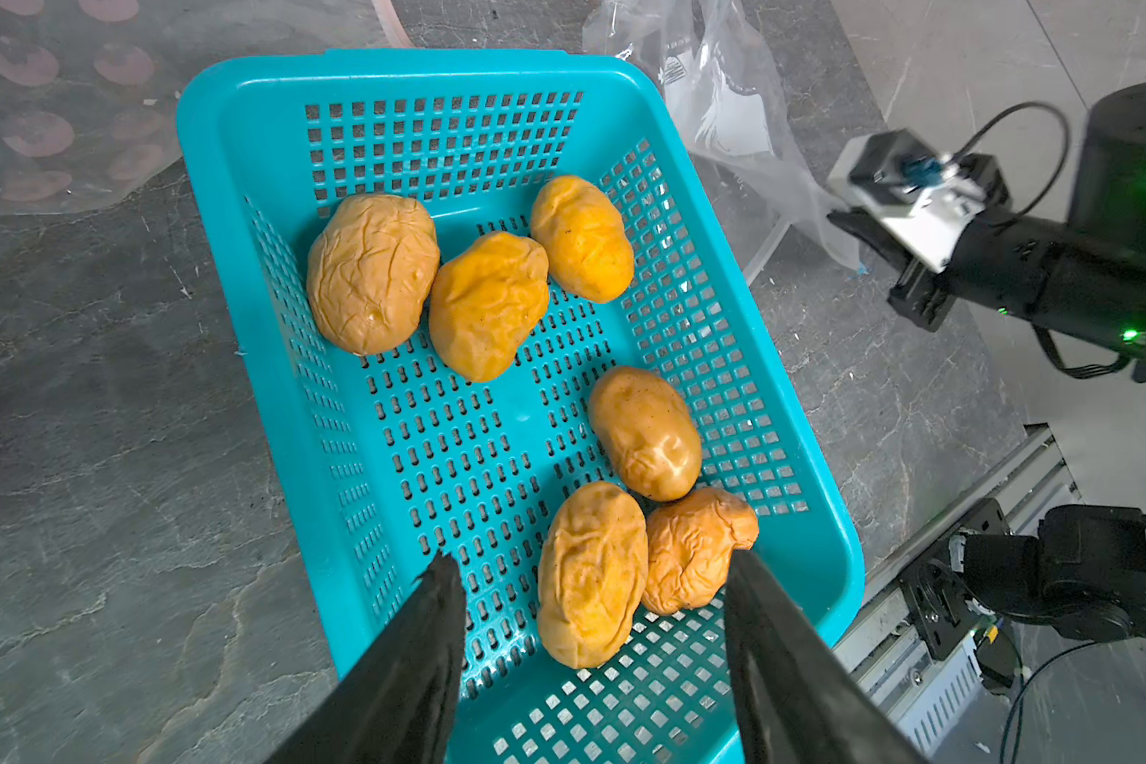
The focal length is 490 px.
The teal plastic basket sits 287 millimetres from the camera.
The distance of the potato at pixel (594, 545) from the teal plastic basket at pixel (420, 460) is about 111 millimetres.
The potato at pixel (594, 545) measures 59 millimetres across.
